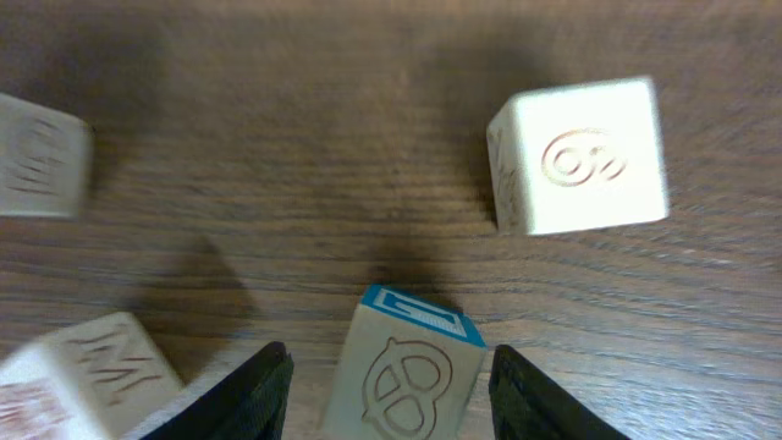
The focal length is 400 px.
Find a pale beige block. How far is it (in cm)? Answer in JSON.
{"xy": [44, 136], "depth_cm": 11.3}
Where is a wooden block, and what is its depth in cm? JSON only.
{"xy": [413, 350], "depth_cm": 8.8}
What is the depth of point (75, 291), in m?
0.124
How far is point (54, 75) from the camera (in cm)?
12.7
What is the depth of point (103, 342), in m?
0.107
